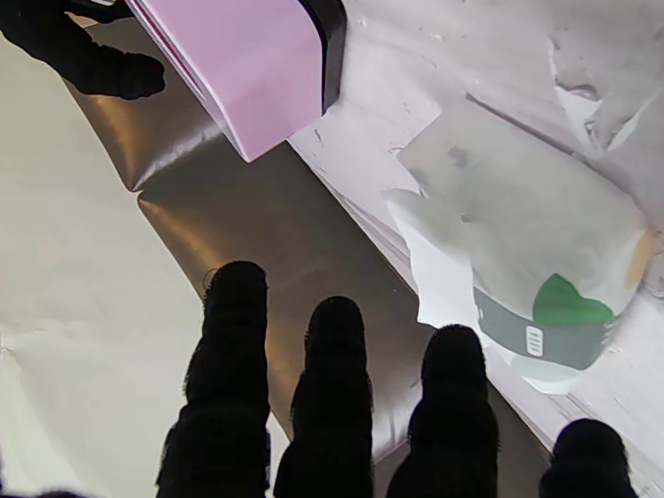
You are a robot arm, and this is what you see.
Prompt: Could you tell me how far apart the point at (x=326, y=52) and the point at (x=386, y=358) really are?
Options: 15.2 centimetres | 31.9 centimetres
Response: 31.9 centimetres

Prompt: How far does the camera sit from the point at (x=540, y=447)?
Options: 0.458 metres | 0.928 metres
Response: 0.458 metres

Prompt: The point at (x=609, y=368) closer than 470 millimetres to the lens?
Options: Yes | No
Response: Yes

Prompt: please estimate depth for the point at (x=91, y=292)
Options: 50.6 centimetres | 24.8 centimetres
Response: 50.6 centimetres

